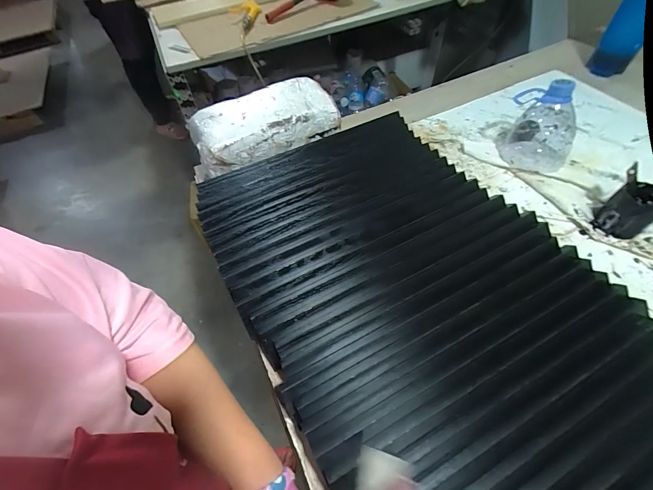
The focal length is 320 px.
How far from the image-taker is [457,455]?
0.297 metres

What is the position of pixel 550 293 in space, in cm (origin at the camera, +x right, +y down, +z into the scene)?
(26.0, 5.7, 38.5)

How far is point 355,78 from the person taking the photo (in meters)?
1.350

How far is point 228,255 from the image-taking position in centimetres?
42.9

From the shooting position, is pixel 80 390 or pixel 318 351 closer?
pixel 80 390

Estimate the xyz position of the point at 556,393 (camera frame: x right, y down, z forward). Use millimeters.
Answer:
(224, 145, 326)

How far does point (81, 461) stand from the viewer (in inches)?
5.84

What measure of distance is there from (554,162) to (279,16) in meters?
1.102

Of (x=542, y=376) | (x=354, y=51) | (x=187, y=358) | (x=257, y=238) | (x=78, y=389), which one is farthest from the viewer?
(x=354, y=51)

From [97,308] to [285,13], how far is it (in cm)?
133.8

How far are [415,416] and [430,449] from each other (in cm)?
2.8

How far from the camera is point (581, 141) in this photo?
23.70 inches

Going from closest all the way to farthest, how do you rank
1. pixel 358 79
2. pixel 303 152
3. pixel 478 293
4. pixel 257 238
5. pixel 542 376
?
1. pixel 542 376
2. pixel 478 293
3. pixel 257 238
4. pixel 303 152
5. pixel 358 79

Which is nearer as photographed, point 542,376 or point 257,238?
point 542,376

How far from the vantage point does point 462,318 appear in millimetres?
370

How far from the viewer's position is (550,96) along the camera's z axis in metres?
0.486

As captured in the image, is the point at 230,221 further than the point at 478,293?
Yes

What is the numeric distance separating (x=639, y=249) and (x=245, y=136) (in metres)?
0.603

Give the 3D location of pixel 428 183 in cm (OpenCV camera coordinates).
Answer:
(15.9, -9.6, 50.1)

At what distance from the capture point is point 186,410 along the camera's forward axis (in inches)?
11.14

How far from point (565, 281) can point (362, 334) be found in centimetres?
25.3

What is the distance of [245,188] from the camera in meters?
0.505

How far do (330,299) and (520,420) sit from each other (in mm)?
218
